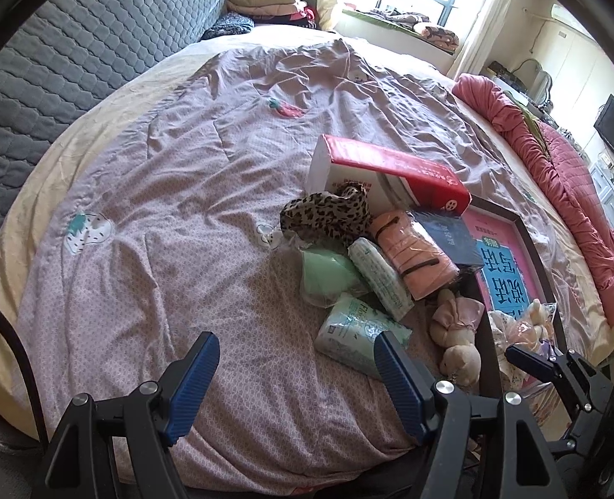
Does the spot at (359, 361) or the rumpled mauve quilt at pixel (184, 192) sit farther from the camera? Answer in a sentence. -> The rumpled mauve quilt at pixel (184, 192) is further away.
Which is closest to the camera between the spot at (132, 336) and the spot at (389, 178)? Tell me briefly. -> The spot at (132, 336), it seems.
i need the depth for the spot at (111, 347)
[mm] Tell me briefly. -> Close to 156 millimeters.
What's the camera depth reading for the spot at (253, 172) in mm? Tell me briefly. -> Roughly 301 millimeters from the viewpoint.
Is the spot at (146, 394) more than 31 millimeters from where the picture was taken? -> yes
Tell me the distance from the camera to the spot at (140, 96). [mm] Tell me briefly. -> 381 millimeters, roughly.
What's the straight distance from the spot at (140, 96) over to the spot at (253, 172) in mm? Answer in a sentence. -> It's about 365 millimeters.
